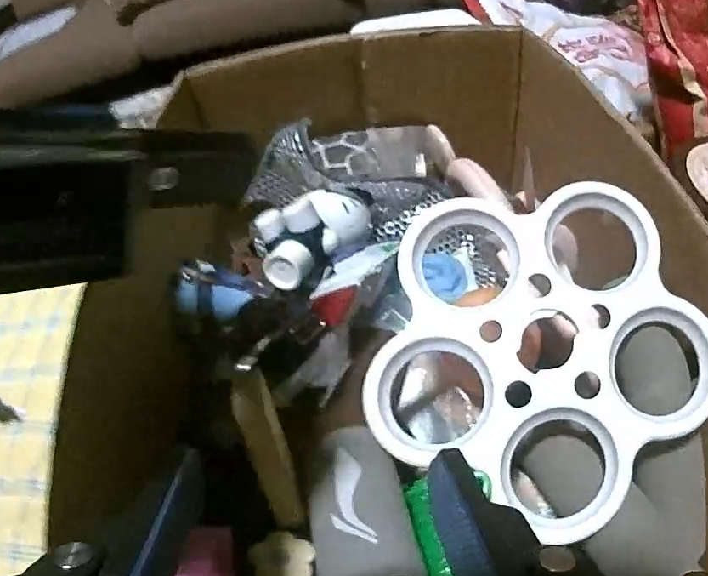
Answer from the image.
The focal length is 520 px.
**Tell me the distance between the camera and the spot at <207, 59>. Roughly is fine. Tell me briefly.**
101 cm, roughly.

**Judging from the image, how far is the spot at <201, 430> from the spot at <486, 429>? Roughly is fine. Tell me briefly.**
roughly 11 cm

**Could you check if the spot at <201, 430> is closer to the camera than 10 cm? Write 1 for yes and 0 for no.**
0

**When you look at this picture and think about how far things are from the camera, which would you say is nearer, the spot at <682, 191> or the spot at <416, 384>? Tell me briefly.**
Going with the spot at <682, 191>.

**How far into the scene is the spot at <308, 353>, counting from the camera? Roughly is fine. Tell me briefly.**
Approximately 18 cm.

